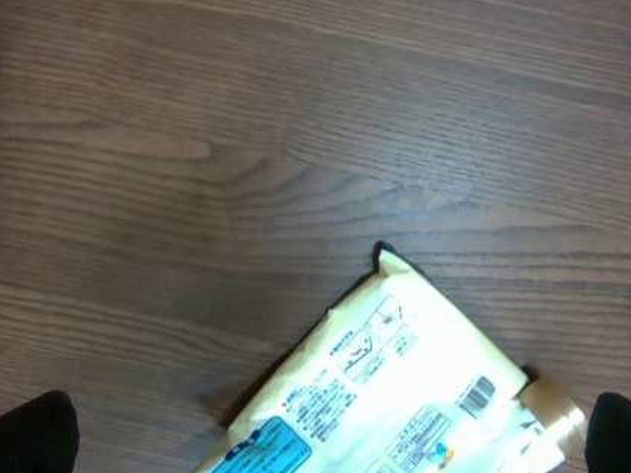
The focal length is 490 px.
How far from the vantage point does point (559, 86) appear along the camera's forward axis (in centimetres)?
33.6

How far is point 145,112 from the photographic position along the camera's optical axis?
0.334 metres

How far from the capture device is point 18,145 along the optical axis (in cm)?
33.4

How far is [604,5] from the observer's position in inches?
13.17

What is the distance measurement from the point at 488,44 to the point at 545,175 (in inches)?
3.88

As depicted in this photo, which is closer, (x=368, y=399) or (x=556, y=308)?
(x=368, y=399)

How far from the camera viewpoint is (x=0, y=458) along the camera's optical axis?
2.82 inches

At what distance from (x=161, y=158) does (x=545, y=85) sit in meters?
0.269

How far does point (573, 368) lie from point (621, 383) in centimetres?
3.8

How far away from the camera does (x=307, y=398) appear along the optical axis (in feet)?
1.033

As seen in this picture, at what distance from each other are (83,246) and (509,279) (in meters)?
0.297

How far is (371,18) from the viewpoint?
0.333 metres

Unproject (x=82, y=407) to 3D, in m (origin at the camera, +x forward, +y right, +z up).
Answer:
(0.342, -0.164, -0.120)

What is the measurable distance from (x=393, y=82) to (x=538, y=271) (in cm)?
16.7

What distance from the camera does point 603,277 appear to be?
342mm

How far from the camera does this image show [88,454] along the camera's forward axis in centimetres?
34.3

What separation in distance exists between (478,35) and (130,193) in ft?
0.857

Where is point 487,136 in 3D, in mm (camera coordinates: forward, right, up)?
(337, 119, 69)

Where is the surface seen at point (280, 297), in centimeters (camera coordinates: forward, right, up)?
(34.0, -2.4, -4.2)

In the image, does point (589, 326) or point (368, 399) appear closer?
point (368, 399)
